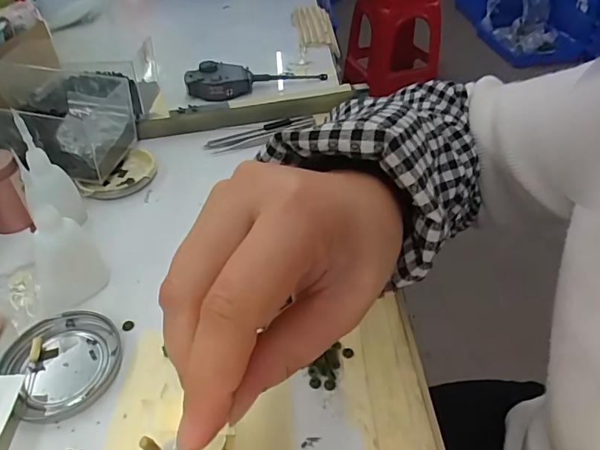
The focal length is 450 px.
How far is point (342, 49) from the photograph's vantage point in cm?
223.9

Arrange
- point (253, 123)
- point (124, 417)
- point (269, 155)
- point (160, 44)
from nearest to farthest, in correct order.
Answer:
point (269, 155) → point (124, 417) → point (253, 123) → point (160, 44)

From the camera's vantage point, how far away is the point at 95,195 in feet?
1.422

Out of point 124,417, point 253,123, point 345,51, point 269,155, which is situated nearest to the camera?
point 269,155

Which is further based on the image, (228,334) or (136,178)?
(136,178)

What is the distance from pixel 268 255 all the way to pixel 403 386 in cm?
19.5

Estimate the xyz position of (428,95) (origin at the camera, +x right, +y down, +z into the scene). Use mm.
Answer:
(94, -95, 339)

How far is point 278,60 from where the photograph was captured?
116.8 cm

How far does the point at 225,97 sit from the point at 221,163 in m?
0.148

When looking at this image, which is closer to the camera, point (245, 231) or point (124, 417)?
point (245, 231)

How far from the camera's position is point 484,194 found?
335mm

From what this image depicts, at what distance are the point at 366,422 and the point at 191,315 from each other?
0.578 ft

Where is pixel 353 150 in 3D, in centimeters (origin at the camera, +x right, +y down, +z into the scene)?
(2.2, -3.2, 19.5)

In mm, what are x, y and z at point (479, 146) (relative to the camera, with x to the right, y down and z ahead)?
(123, -54, 322)

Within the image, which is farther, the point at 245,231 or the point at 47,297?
the point at 47,297

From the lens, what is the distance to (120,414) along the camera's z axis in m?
0.275

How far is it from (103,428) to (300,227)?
215mm

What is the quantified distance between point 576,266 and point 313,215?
0.603ft

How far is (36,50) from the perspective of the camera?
610 millimetres

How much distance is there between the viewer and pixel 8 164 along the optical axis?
1.219 ft

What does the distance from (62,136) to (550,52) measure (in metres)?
2.635

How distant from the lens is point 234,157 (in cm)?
48.9

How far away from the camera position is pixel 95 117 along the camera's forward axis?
47.1 centimetres
